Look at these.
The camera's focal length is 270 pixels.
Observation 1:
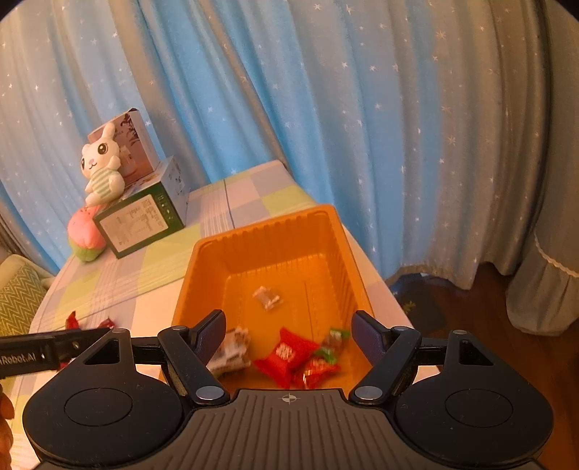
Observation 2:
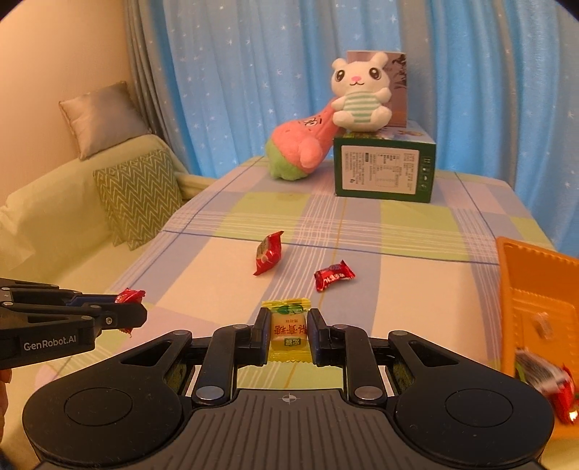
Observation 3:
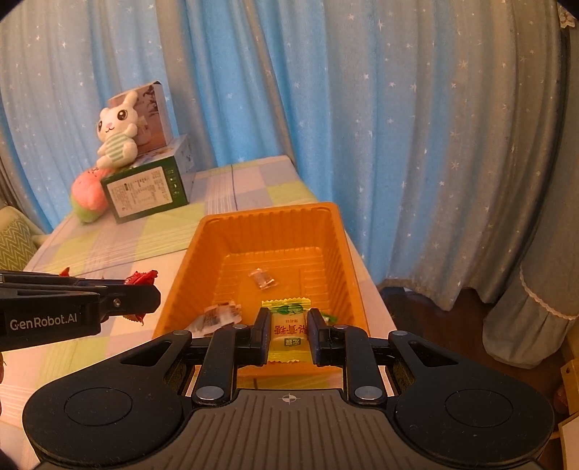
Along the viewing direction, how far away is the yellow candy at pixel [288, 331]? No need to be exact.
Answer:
133 mm.
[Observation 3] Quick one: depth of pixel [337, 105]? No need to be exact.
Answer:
751 mm.
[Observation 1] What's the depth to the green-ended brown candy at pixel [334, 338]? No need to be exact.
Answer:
272 mm.
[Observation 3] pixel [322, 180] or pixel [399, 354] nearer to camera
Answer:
Pixel [399, 354].
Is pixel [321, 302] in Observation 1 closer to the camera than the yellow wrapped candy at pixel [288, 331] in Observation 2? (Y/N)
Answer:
N.
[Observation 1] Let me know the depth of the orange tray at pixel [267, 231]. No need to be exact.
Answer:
392 mm.
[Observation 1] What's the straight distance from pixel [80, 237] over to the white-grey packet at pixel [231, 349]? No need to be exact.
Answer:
608 mm.
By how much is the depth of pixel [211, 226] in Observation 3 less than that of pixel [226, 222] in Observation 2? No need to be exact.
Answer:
98 mm.
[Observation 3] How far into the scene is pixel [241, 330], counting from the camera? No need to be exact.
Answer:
98 mm.
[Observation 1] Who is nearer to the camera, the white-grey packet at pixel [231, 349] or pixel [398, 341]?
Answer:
Pixel [398, 341].
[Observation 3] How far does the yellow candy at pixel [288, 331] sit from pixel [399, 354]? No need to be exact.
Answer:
68 mm.
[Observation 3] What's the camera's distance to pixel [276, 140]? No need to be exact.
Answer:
805 mm.
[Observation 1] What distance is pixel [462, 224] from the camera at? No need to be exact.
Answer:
926 mm.
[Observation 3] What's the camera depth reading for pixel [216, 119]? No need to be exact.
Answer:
787 mm.
